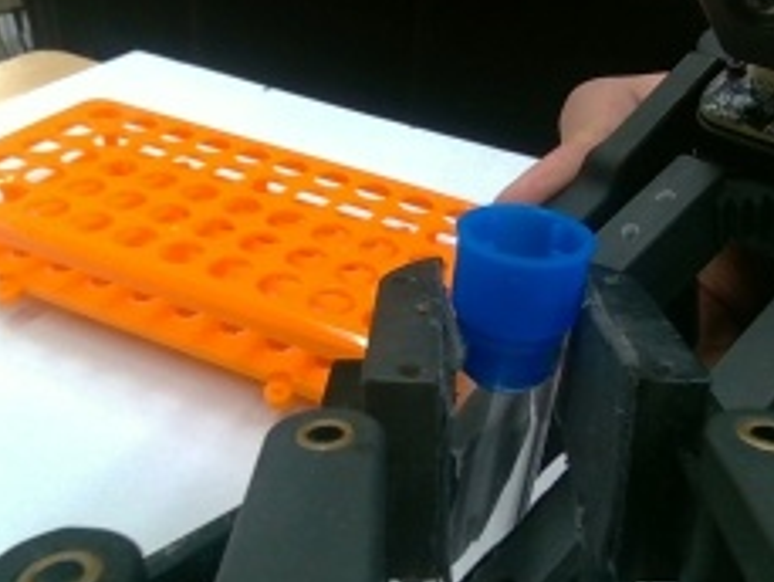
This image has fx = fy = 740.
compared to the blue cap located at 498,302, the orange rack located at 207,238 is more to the left in this shot.
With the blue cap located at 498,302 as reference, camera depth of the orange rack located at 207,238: farther.
